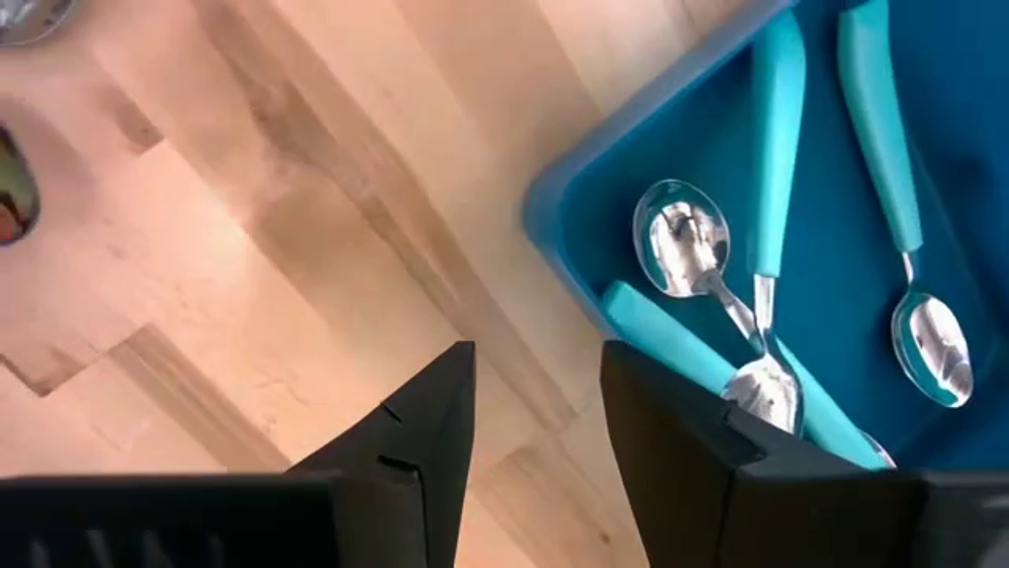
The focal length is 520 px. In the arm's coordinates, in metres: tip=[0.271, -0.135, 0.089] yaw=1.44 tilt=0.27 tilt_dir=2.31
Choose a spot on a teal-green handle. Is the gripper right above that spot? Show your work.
Teal-green handle: pixel (863, 33)
Spot straight below the gripper: (486, 292)
Error right in the image ≈ 0.151 m
Error up in the image ≈ 0.103 m
Image right, in the arm's axes = (cos(yaw), sin(yaw)) = (cos(1.44), sin(1.44)) = (0.130, 0.991)
Image up, in the arm's axes = (-sin(yaw), cos(yaw)) = (-0.991, 0.130)
Move = error right × image right + error up × image up = 0.151 × (0.130, 0.991) + 0.103 × (-0.991, 0.130) = (-0.082, 0.163) m
Goal = tip + move = (0.271, -0.135) + (-0.082, 0.163) = (0.189, 0.028) m
Distance to move = √((-0.082)² + 0.163²) = 0.182 m
Lined up (within 0.02 m)? 0.182 ≥ 0.02, so no
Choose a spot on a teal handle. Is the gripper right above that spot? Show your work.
Teal handle: pixel (647, 325)
Spot straight below the gripper: (486, 292)
Error right in the image ≈ 0.059 m
Error up in the image ≈ -0.011 m
Image right, in the arm's axes = (cos(yaw), sin(yaw)) = (cos(1.44), sin(1.44)) = (0.130, 0.991)
Image up, in the arm's axes = (-sin(yaw), cos(yaw)) = (-0.991, 0.130)
Move = error right × image right + error up × image up = 0.059 × (0.130, 0.991) + (-0.011) × (-0.991, 0.130) = (0.019, 0.057) m
Goal = tip + move = (0.271, -0.135) + (0.019, 0.057) = (0.290, -0.078) m
Distance to move = √(0.019² + 0.057²) = 0.060 m
Lined up (within 0.02 m)? 0.060 ≥ 0.02, so no
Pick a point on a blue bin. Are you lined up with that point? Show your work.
Blue bin: pixel (678, 136)
Spot straight below the gripper: (486, 292)
Error right in the image ≈ 0.079 m
Error up in the image ≈ 0.062 m
Image right, in the arm's axes = (cos(yaw), sin(yaw)) = (cos(1.44), sin(1.44)) = (0.130, 0.991)
Image up, in the arm's axes = (-sin(yaw), cos(yaw)) = (-0.991, 0.130)
Move = error right × image right + error up × image up = 0.079 × (0.130, 0.991) + 0.062 × (-0.991, 0.130) = (-0.051, 0.086) m
Goal = tip + move = (0.271, -0.135) + (-0.051, 0.086) = (0.220, -0.049) m
Distance to move = √((-0.051)² + 0.086²) = 0.100 m
Lined up (within 0.02 m)? 0.100 ≥ 0.02, so no
